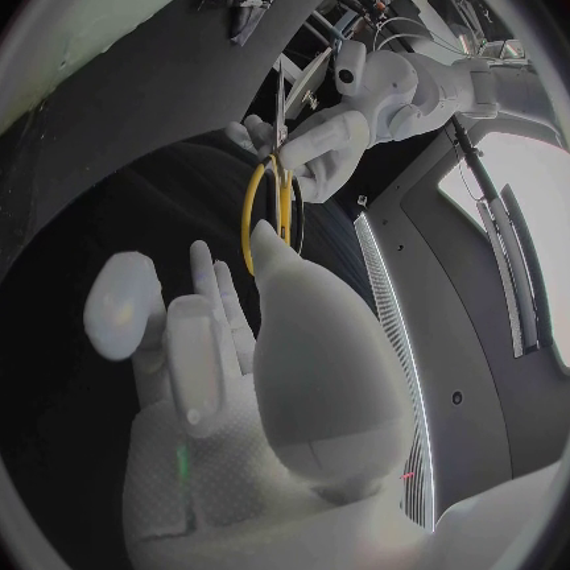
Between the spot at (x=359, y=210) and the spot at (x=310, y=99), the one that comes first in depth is the spot at (x=310, y=99).
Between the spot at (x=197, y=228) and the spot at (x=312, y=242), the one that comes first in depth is the spot at (x=197, y=228).
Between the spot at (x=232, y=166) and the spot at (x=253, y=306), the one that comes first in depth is the spot at (x=253, y=306).
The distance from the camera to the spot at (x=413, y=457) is 793 millimeters.
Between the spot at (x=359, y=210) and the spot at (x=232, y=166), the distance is 2351 millimeters.
